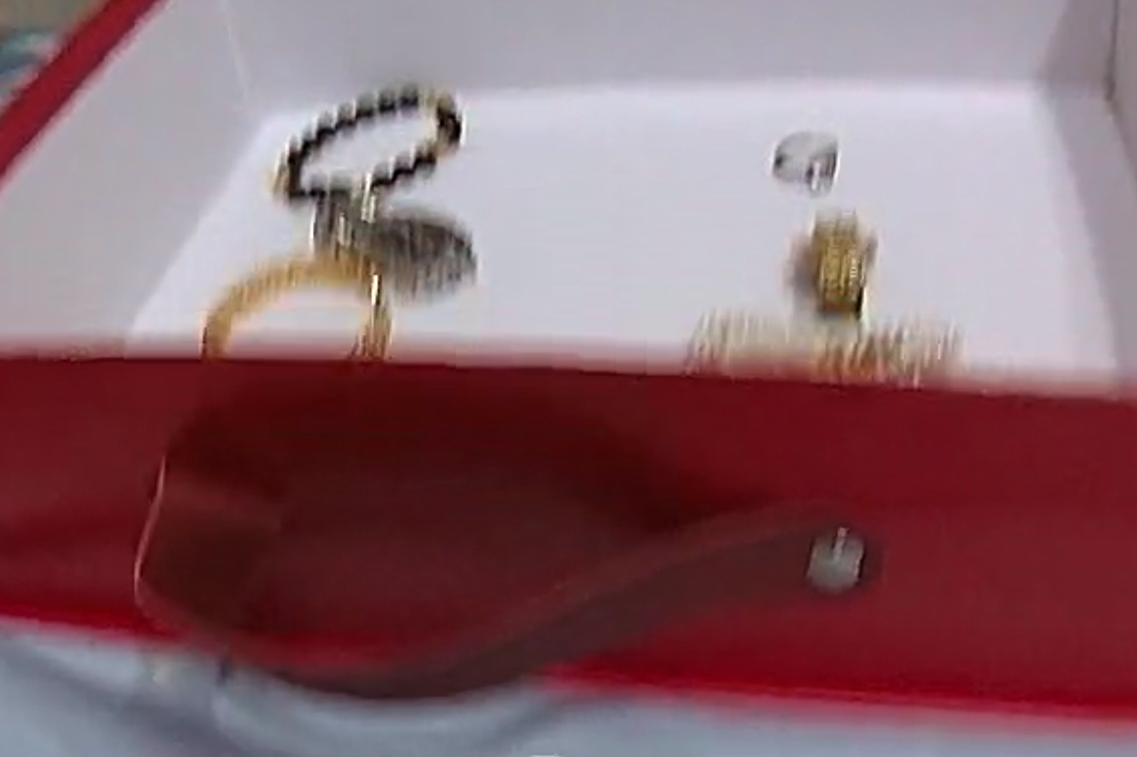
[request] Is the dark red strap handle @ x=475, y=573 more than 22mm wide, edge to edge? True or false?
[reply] True.
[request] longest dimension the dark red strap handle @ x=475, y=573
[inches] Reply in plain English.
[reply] A ruler laid along the dark red strap handle @ x=475, y=573 would read about 4.6in.
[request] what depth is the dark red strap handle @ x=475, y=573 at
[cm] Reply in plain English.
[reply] The dark red strap handle @ x=475, y=573 has a depth from the camera of 24.3cm.
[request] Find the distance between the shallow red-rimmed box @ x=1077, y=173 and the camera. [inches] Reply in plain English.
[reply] From the lens, the shallow red-rimmed box @ x=1077, y=173 is about 13.4in away.
